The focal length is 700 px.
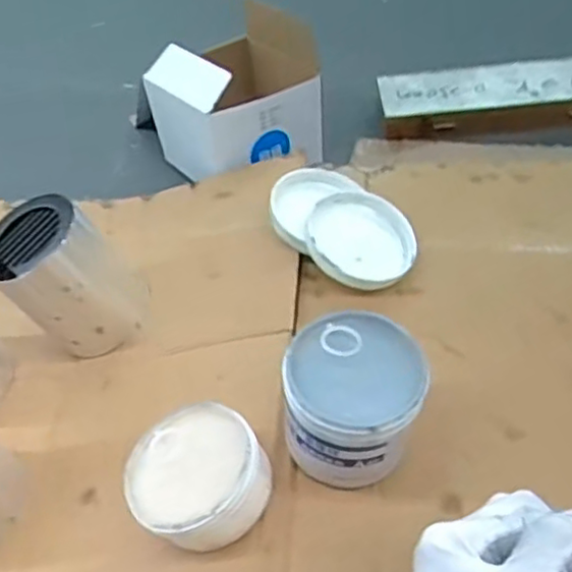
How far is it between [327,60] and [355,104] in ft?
0.33

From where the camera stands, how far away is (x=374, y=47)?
1255 millimetres

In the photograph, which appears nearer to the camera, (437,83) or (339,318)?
(339,318)

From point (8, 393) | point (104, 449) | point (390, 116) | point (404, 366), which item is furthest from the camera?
point (390, 116)

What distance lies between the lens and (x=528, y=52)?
984 mm

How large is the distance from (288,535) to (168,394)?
15.7cm

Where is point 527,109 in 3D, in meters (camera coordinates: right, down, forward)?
(0.266, -0.194, 0.776)

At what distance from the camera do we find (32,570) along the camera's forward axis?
0.48 meters

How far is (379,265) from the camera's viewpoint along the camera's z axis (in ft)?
1.85

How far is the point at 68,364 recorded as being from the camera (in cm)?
61.3

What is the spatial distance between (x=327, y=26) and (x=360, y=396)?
1079 millimetres

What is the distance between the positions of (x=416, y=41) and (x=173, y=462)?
0.95m

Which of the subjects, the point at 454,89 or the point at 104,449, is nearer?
the point at 104,449

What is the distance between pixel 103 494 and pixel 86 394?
0.326 ft

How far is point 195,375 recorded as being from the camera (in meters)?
0.54

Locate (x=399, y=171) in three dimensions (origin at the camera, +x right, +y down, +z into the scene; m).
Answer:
(0.106, -0.107, 0.659)

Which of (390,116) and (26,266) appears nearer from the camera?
(26,266)

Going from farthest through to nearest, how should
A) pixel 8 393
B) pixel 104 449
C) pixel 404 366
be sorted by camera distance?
pixel 8 393 → pixel 104 449 → pixel 404 366

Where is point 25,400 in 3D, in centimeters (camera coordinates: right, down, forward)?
(-22.1, 9.7, 59.9)

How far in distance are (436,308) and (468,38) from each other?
0.69 meters

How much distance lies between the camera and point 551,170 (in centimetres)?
63.3

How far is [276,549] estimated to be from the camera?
42.1 centimetres

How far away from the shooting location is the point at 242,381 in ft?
1.69
